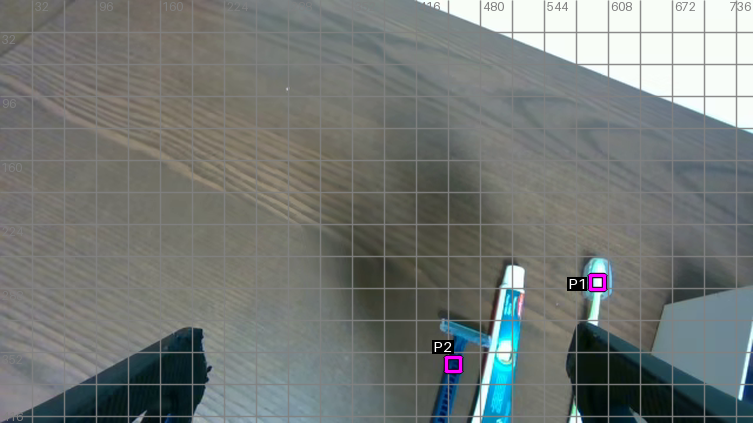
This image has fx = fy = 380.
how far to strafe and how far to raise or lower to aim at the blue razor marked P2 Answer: 0.062 m right / 0.180 m down
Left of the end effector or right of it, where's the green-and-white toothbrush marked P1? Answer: right
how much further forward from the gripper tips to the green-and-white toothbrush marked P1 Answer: about 0.211 m
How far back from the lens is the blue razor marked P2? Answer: about 0.316 m
